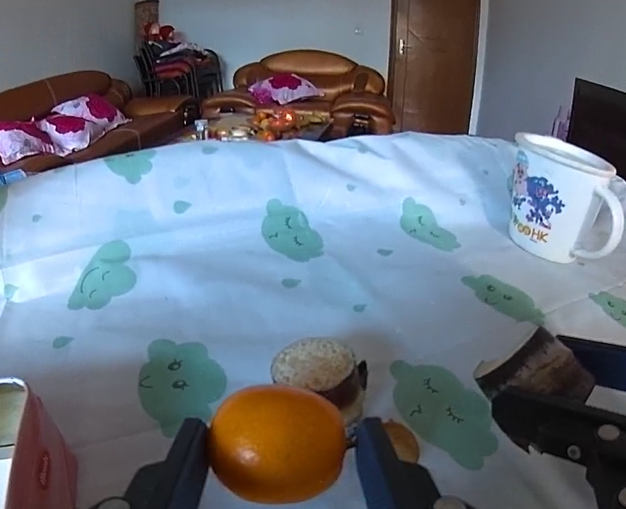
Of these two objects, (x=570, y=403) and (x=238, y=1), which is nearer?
(x=570, y=403)

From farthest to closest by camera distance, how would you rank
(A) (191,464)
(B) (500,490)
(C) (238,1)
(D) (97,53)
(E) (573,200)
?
(C) (238,1)
(D) (97,53)
(E) (573,200)
(B) (500,490)
(A) (191,464)

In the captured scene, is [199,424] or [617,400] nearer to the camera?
[199,424]

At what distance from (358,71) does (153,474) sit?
3857mm

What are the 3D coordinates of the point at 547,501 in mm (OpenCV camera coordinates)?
(104, 100, 137)

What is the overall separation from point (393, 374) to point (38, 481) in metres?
0.17

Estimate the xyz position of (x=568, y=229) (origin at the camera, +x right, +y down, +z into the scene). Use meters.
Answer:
(0.220, -0.030, 0.314)

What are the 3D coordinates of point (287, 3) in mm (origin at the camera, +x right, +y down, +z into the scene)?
(-200, -2504, 3624)

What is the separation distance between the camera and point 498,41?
10.724ft

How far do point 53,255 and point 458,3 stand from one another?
438.6 centimetres

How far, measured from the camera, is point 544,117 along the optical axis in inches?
100.75

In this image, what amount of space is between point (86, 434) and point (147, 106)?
3425 mm

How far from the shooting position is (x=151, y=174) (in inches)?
12.48

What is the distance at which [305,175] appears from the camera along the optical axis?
353mm

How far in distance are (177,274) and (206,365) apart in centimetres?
9.1

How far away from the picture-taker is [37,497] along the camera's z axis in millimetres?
98

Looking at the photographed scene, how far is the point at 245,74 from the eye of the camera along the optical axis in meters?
3.65

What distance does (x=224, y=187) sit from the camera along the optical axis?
0.33 metres

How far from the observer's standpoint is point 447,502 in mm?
71

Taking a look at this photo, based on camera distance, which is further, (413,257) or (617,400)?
(413,257)

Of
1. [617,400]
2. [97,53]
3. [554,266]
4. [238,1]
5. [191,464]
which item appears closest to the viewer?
[191,464]

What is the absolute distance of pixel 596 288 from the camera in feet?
0.98

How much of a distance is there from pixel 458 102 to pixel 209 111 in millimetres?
2431
